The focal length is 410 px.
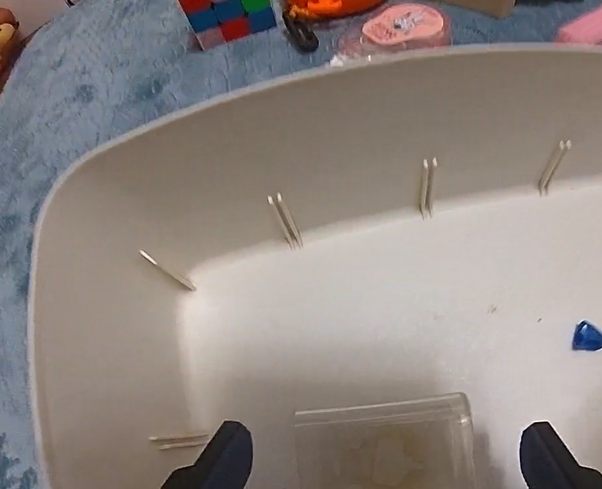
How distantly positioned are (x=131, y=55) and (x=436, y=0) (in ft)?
0.743

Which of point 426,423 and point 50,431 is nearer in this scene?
point 50,431

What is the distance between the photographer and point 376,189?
0.512 feet

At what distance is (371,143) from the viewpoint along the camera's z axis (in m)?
0.132

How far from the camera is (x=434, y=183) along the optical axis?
6.18 inches

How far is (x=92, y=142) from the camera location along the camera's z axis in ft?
0.807

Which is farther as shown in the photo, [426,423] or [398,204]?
[398,204]

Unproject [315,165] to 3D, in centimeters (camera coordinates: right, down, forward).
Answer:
(0.4, -2.7, 13.9)

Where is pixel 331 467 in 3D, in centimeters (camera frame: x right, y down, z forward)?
(0.9, 8.4, 13.8)

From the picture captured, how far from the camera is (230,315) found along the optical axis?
173 mm

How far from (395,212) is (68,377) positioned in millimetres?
139

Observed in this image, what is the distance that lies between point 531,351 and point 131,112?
26.8 cm

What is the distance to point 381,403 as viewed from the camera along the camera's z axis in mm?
144

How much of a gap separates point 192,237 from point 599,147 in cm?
17.6

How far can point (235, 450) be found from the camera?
0.093 meters

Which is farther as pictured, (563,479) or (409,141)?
(409,141)

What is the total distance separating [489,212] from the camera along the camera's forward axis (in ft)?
0.544
